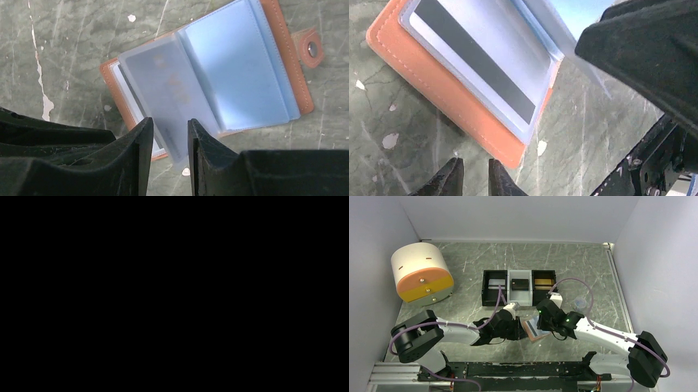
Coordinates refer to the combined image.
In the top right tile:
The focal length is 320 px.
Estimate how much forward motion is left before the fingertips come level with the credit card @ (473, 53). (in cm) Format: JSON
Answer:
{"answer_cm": 4.0}
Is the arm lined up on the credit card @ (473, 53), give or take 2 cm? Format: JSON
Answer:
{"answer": false}
